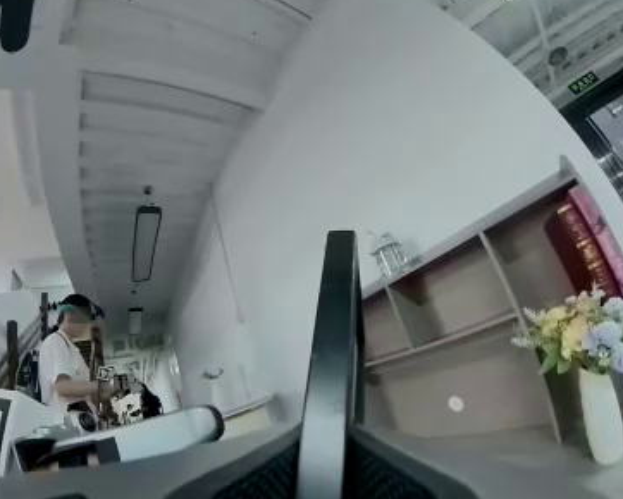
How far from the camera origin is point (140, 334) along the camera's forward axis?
182.44 inches

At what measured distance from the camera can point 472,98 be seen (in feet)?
2.287

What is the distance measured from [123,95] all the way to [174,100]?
33.9 cm

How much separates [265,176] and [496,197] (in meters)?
1.289

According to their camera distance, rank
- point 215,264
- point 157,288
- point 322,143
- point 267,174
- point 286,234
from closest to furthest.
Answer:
point 322,143 < point 286,234 < point 267,174 < point 215,264 < point 157,288

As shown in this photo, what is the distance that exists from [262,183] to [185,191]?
1124mm

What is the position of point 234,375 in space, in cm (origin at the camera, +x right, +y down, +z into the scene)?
(-65.3, 102.7, 194.4)

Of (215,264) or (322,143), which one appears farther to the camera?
(215,264)

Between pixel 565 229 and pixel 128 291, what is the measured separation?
4.419 metres

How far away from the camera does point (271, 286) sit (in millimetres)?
1521

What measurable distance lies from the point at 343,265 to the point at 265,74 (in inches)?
76.74

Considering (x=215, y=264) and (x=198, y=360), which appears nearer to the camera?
(x=215, y=264)

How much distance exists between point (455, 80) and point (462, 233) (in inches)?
20.35

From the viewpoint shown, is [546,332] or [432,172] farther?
[432,172]

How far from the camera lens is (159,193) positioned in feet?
7.337

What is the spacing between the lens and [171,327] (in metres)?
3.995

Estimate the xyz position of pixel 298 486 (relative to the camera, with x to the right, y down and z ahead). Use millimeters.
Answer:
(-6, 84, 70)

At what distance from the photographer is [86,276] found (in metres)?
2.582

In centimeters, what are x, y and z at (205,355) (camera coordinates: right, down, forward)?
(-117.0, 111.1, 256.2)

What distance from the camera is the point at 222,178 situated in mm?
2197

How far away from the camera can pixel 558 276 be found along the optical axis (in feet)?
1.636

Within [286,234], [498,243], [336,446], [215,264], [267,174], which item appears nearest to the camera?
[336,446]

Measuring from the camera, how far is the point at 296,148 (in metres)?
1.383
